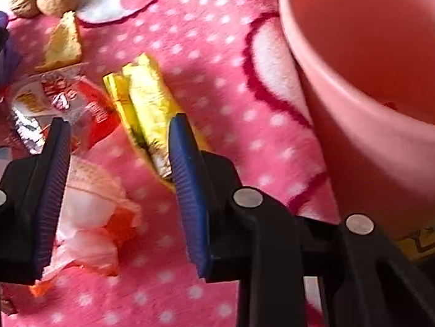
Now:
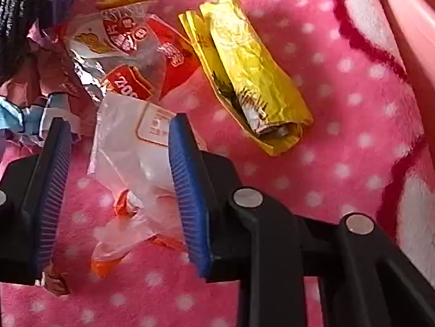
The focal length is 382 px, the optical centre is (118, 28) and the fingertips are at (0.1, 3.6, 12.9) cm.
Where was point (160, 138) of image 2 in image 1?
[79, 183]
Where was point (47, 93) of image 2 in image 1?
out of view
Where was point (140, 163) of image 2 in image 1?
[62, 204]
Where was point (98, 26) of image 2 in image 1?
[37, 87]
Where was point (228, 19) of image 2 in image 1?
[144, 80]
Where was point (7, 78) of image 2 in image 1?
out of view
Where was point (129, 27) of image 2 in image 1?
[63, 88]
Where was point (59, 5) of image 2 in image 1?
[6, 67]
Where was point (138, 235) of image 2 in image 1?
[62, 262]
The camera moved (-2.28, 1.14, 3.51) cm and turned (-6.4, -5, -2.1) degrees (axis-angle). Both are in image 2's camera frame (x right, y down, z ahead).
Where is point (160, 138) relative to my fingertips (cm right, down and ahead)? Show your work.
In image 1: (79, 183)
Lens distortion: too large to triangulate
Depth ≈ 14.7 cm
Right of the camera = (x − centre x) × depth ÷ focal length = (160 − 118) × 14.7 ÷ 382 = 1.6 cm
Down from the camera = (y − centre y) × depth ÷ focal length = (138 − 28) × 14.7 ÷ 382 = 4.2 cm
From the fingertips = (right, down, depth) − fingertips = (1.6, 4.2, 14.7) − (0.1, 3.6, 12.9) = (1.5, 0.6, 1.8) cm
Would the fingertips close on that exact spot? no
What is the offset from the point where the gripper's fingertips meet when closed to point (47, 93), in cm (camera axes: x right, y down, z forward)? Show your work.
In image 1: out of view, so can't triangulate
Depth ≈ 20.1 cm
Right of the camera = (x − centre x) × depth ÷ focal length = (47 − 118) × 20.1 ÷ 382 = -3.7 cm
Down from the camera = (y − centre y) × depth ÷ focal length = (93 − 28) × 20.1 ÷ 382 = 3.4 cm
From the fingertips = (right, down, depth) − fingertips = (-3.7, 3.4, 20.1) − (0.1, 3.6, 12.9) = (-3.8, -0.2, 7.2) cm
Would the fingertips close on that exact spot? no
